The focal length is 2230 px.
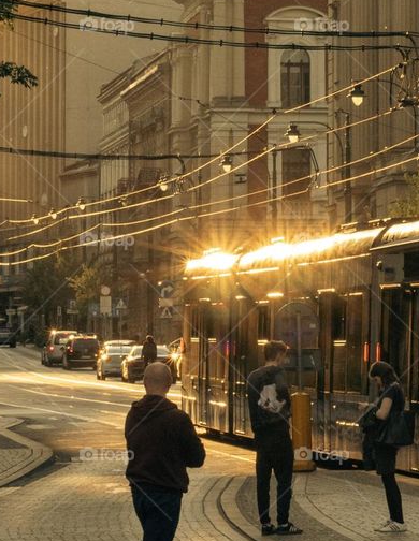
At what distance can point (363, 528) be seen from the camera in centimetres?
2169

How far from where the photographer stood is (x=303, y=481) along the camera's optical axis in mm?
29152

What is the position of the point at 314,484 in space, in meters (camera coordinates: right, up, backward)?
(1.33, -2.72, -28.44)

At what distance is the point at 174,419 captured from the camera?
46.2 feet

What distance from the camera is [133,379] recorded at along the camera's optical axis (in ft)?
248

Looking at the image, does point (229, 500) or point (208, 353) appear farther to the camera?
point (208, 353)

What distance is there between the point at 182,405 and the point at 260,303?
8.49m

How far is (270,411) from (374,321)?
25.8ft

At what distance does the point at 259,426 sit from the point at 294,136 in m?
38.7

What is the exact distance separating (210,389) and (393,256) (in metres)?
17.9

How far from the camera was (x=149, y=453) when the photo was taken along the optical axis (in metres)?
14.0

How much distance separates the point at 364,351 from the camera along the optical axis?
2902cm

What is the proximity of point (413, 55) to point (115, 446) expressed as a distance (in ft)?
112

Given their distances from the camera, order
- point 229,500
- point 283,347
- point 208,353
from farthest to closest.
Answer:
point 208,353 → point 229,500 → point 283,347

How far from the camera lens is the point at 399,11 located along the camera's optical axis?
235 feet

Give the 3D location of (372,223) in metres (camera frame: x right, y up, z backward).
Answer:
(2.26, 0.65, -30.93)

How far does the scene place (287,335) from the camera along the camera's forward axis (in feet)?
108

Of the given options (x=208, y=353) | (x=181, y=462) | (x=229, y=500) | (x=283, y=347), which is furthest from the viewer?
(x=208, y=353)

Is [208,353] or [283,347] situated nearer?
[283,347]

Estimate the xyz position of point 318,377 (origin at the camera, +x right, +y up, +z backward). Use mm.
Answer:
(1545, -1513, -31675)

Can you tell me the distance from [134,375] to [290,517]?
51.5 metres

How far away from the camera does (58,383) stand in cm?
7474

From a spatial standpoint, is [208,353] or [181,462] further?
[208,353]
